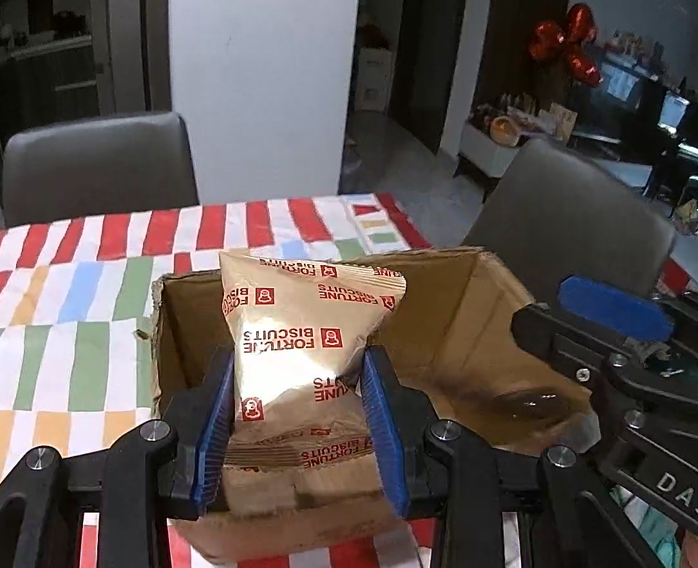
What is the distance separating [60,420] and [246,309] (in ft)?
0.968

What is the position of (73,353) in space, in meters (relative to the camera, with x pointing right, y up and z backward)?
(-0.274, -0.076, -0.324)

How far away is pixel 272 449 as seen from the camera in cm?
10.8

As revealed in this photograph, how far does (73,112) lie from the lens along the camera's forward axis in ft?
7.900

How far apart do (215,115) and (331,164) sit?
0.469 m

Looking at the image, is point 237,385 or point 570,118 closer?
point 237,385

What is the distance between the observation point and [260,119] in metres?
1.214

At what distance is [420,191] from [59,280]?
213.1cm

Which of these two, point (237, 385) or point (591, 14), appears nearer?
point (237, 385)

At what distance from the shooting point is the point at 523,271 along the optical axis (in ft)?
2.381

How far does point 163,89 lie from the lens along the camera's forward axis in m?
1.029

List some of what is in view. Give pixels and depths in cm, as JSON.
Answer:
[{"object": "open cardboard box", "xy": [459, 327], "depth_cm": 32.6}, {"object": "gold biscuit bag", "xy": [298, 334], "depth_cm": 11.1}]

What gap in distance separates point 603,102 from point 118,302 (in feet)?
10.841

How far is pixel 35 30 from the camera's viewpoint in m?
2.034

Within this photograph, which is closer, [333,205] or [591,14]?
[333,205]

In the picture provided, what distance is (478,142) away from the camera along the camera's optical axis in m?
2.210

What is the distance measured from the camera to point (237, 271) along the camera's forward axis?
123 millimetres

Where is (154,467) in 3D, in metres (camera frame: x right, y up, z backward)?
(-0.038, -0.038, -0.067)
